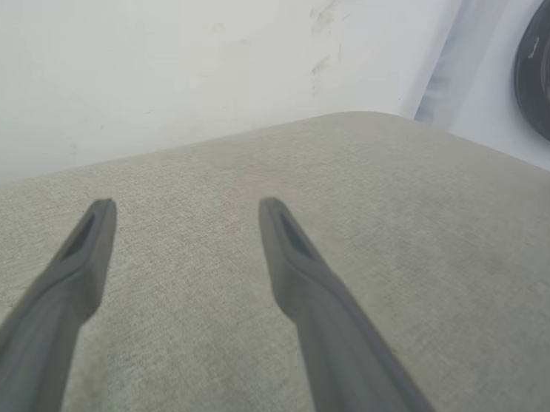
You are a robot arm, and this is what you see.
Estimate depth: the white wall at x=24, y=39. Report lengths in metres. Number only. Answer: 0.331
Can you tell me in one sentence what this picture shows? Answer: Two grey gripper fingers reach over a plain, greyish-beige textured surface, with a scuffed white wall behind it and part of a dark round object at the upper right.
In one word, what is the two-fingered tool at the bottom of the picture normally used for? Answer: Grasping
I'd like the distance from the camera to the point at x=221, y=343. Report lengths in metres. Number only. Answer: 0.172
